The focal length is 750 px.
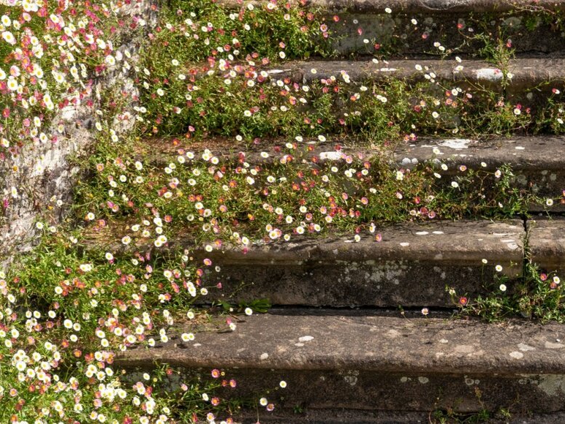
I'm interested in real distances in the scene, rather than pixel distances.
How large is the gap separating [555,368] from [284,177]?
4.75 feet

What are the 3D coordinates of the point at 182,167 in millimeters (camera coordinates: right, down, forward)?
(-484, -217, 3641)

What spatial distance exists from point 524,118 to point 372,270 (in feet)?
4.01

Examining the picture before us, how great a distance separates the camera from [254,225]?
3492mm

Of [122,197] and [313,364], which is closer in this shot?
[313,364]

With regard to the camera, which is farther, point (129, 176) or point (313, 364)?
point (129, 176)

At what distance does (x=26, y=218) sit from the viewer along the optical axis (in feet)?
10.7

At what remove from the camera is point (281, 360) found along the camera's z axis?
2.96 metres

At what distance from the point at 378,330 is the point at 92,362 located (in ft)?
3.83

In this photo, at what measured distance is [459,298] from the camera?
10.8 ft

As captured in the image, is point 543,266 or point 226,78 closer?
point 543,266

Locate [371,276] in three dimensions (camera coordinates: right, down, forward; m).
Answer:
(0.39, 0.28, 3.33)

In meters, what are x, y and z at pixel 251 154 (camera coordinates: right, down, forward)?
(-0.15, -0.28, 3.71)

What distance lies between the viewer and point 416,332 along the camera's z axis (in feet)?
10.2

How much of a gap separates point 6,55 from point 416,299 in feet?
6.55

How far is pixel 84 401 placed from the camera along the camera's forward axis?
113 inches

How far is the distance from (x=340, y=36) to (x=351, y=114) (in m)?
0.63

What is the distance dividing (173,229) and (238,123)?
30.6 inches

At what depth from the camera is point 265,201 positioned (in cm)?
359

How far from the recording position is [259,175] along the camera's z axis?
3641 millimetres

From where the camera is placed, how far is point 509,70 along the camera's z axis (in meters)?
3.87
